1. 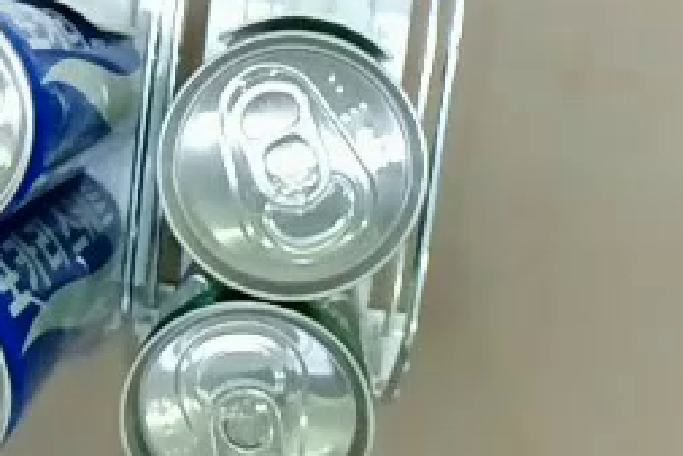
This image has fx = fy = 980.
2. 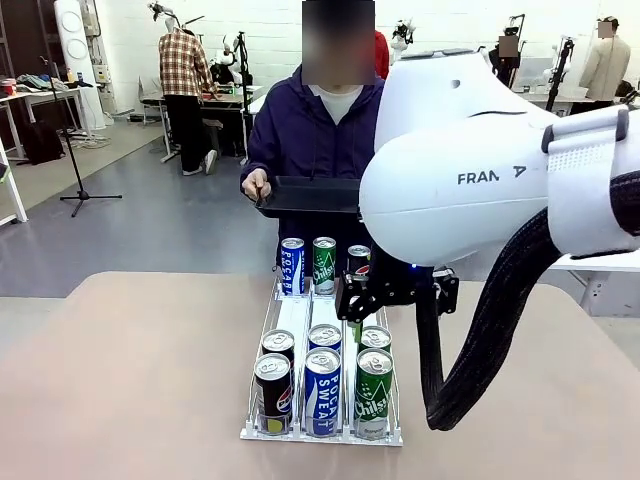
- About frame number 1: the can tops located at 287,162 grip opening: 5 cm.
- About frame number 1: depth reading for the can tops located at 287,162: 18 cm.
